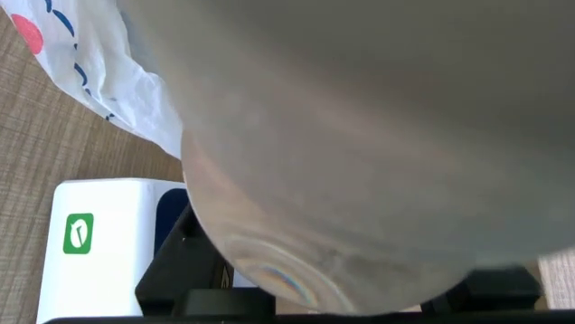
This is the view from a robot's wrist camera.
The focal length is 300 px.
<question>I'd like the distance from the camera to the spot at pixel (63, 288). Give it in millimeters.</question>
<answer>I'd say 128 millimeters.</answer>
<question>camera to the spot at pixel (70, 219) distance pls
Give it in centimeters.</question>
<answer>13.3 centimeters or so.</answer>
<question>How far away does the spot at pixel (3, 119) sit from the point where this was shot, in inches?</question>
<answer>The camera is 5.3 inches from the spot at pixel (3, 119).</answer>
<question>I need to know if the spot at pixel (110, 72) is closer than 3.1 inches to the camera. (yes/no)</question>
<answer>No.</answer>
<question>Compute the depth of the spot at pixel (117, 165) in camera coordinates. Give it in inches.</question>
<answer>The depth is 7.1 inches.</answer>
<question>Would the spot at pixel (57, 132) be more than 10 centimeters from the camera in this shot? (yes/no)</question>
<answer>Yes.</answer>
